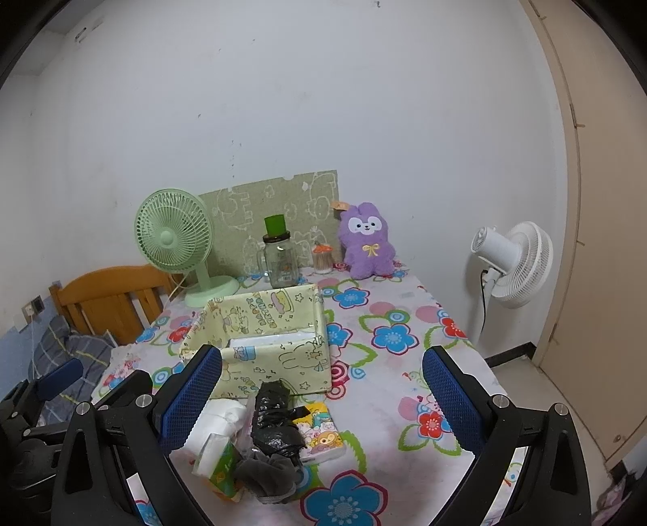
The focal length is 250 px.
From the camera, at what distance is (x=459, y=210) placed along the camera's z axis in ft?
2.365

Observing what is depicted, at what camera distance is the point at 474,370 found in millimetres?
296

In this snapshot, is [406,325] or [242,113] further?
[242,113]

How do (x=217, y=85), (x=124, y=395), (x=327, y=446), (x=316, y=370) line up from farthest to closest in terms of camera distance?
(x=217, y=85) > (x=316, y=370) > (x=327, y=446) > (x=124, y=395)

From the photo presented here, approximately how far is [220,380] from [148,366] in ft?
0.750

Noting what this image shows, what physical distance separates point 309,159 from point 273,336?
0.495 meters

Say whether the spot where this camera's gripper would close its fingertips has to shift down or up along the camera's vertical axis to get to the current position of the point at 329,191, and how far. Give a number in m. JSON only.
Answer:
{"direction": "up", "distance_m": 0.284}

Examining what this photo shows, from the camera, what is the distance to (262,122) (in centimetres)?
59.9

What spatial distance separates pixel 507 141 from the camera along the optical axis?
616 millimetres

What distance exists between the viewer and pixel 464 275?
81.2 cm

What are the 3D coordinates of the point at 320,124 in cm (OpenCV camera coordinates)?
(-0.3, -43.1, 61.2)

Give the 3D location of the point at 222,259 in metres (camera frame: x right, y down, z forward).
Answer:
(-0.317, -0.058, 0.754)

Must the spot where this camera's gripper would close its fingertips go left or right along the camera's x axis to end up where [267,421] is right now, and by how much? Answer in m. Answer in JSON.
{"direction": "left", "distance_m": 0.060}

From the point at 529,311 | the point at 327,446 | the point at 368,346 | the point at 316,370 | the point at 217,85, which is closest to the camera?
the point at 327,446

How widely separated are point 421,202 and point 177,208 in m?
0.682

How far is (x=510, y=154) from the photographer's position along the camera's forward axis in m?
0.635

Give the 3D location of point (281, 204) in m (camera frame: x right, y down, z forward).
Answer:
(-0.118, -0.211, 0.702)

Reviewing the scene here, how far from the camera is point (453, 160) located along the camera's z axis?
0.654 meters

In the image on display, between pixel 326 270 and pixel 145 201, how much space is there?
0.518 meters

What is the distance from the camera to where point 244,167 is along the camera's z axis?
650mm

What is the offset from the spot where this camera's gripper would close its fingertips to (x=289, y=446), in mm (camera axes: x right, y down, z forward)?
(-32, 130, 73)

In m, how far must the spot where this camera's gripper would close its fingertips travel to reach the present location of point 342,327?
0.330

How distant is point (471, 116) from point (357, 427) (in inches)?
35.91

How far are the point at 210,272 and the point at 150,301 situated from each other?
0.285 metres

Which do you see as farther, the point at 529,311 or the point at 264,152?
the point at 529,311

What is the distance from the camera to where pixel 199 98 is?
1.784 ft

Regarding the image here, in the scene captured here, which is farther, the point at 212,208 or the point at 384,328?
the point at 212,208
